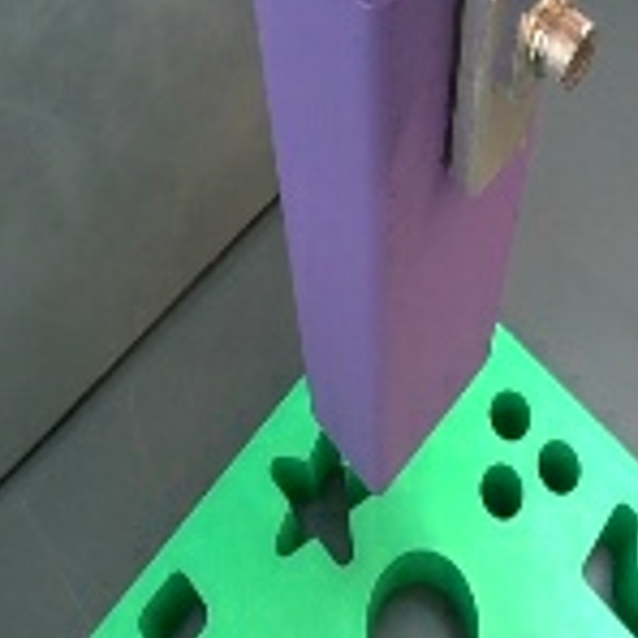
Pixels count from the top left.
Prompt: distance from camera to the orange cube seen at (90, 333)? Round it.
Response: Not in view.

